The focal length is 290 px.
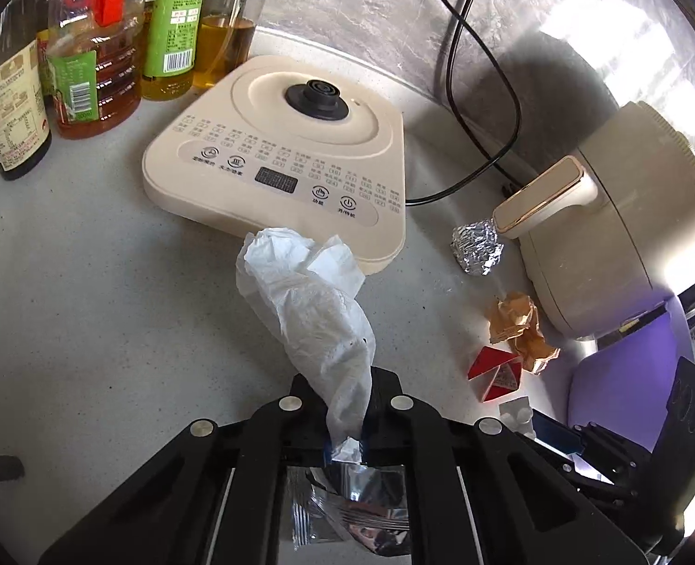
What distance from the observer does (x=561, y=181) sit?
7.40 inches

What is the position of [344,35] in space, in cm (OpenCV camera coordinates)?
(-0.2, -25.8, 21.8)

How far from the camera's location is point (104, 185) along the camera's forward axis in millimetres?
129

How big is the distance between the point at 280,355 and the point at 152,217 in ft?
0.362

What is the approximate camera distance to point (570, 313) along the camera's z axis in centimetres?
23.2

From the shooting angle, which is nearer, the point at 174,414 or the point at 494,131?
the point at 174,414

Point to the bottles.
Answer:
(86, 61)

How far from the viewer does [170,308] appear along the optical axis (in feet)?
0.408

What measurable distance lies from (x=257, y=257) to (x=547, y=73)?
37.2cm

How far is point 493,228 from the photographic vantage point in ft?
0.688

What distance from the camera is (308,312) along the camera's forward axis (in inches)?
3.91

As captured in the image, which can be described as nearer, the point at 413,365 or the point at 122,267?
the point at 122,267

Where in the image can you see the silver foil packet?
[352, 510]

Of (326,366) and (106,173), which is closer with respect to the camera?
(326,366)

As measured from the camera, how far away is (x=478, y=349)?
0.662 feet

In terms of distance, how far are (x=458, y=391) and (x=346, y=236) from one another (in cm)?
12.8

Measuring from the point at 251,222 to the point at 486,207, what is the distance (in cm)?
27.9

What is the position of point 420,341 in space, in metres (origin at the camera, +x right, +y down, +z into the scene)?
(0.048, 0.038, 0.181)

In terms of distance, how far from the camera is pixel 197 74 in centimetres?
18.5

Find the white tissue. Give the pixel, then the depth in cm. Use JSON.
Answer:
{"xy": [310, 314], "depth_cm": 9.9}
